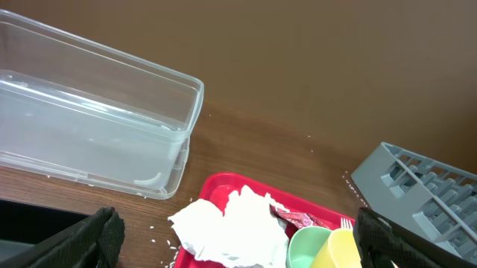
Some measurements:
After spinning the image half a turn, is the yellow cup at 343,253 on the left-hand side?
yes
If this photo were flipped horizontally, would the yellow cup at 343,253 appear on the left or right side of the gripper?
left
